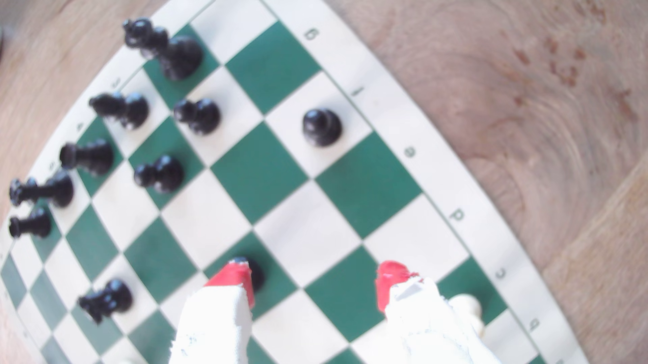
what is distance of the spot at pixel (219, 93) to the camera
[cm]

19.7cm.

At what distance from the camera does the spot at pixel (49, 52) appear? [cm]

20.8cm.

depth of the spot at pixel (305, 51)
[cm]

19.4cm.

In three-dimensional space, how far apart are the spot at pixel (500, 42) and the spot at pixel (43, 265)? [cm]

31.6cm.

